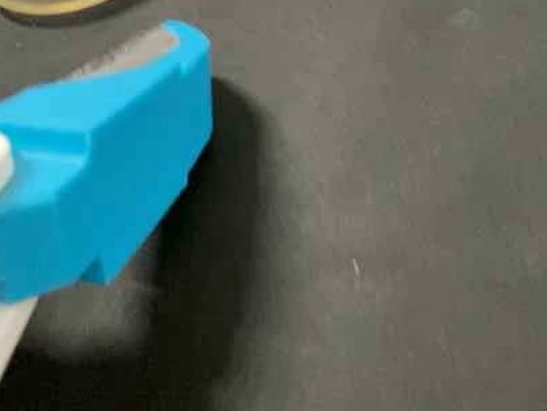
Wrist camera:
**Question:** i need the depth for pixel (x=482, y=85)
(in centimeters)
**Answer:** 18 cm.

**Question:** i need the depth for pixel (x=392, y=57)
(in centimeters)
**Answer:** 19 cm.

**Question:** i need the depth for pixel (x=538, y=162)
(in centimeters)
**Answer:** 16 cm.

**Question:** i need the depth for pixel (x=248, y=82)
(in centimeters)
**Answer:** 20 cm.

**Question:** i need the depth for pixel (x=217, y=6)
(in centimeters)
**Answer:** 23 cm.

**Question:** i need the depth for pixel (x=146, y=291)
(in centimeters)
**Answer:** 15 cm.

